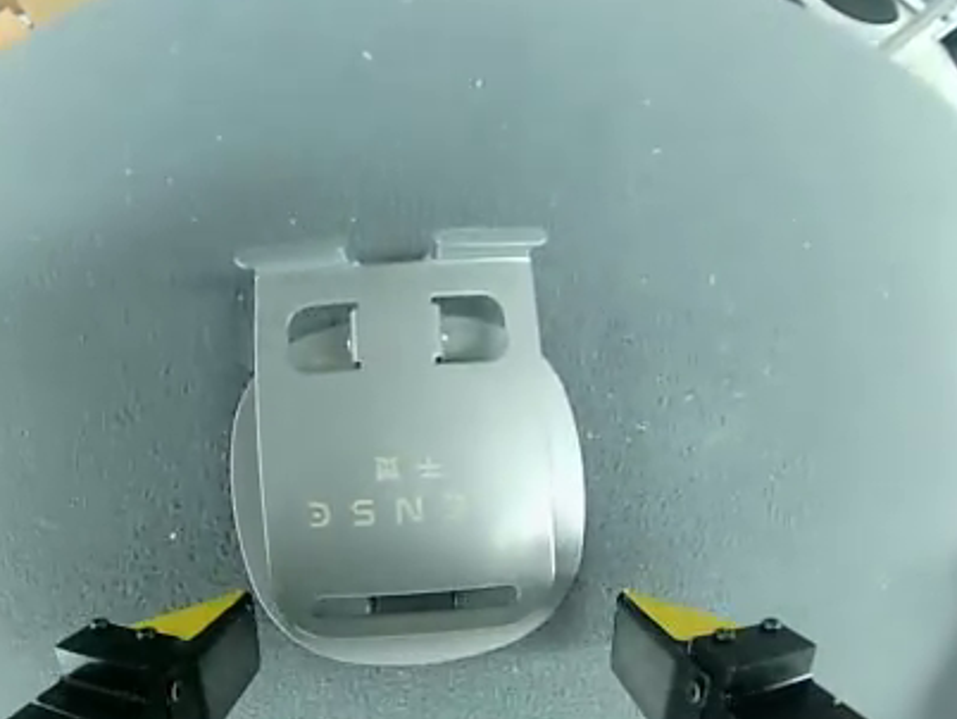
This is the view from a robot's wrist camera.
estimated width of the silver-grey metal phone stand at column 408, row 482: 8.5cm
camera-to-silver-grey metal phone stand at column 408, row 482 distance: 9.9cm
